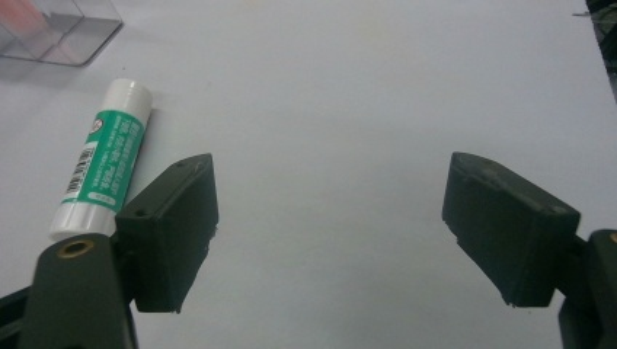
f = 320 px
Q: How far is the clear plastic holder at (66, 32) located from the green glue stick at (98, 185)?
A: 14.9cm
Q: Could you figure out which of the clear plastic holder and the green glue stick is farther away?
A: the clear plastic holder
